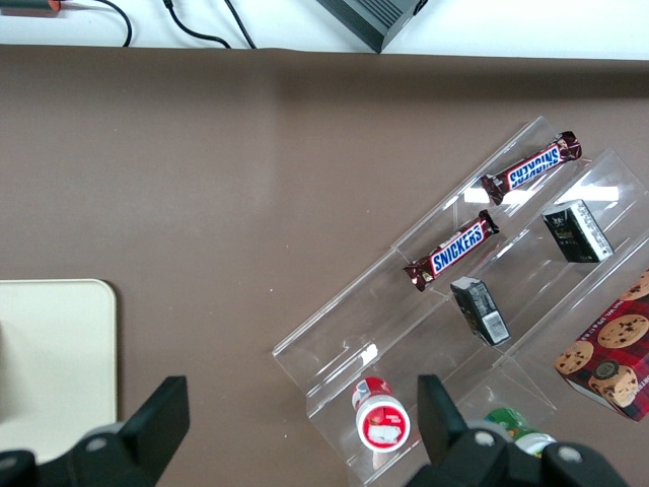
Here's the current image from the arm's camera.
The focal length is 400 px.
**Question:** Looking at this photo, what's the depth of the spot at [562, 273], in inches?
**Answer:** The depth is 23.0 in.

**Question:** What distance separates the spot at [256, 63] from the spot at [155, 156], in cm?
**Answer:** It comes to 20.4 cm.

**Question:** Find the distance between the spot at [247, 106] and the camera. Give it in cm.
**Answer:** Depth: 60.3 cm.

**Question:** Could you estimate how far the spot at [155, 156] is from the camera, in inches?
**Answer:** The camera is 23.5 in from the spot at [155, 156].

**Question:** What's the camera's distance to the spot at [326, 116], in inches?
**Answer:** Looks like 23.9 in.

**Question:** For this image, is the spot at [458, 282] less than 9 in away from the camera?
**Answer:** nope

